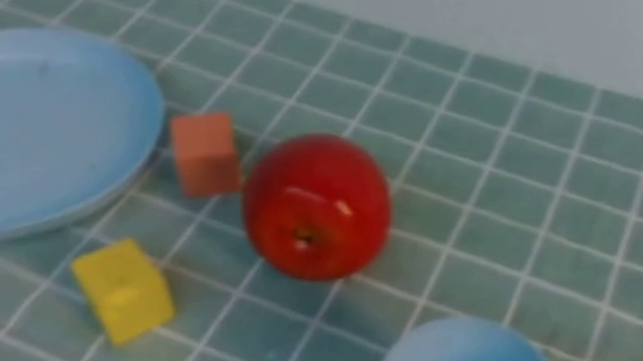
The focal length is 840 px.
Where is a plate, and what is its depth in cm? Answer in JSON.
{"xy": [64, 112], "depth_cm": 56.3}
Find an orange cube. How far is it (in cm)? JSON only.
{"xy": [207, 161], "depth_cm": 50.4}
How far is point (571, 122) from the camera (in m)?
0.597
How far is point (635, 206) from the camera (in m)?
0.546
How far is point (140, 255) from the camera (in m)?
0.444
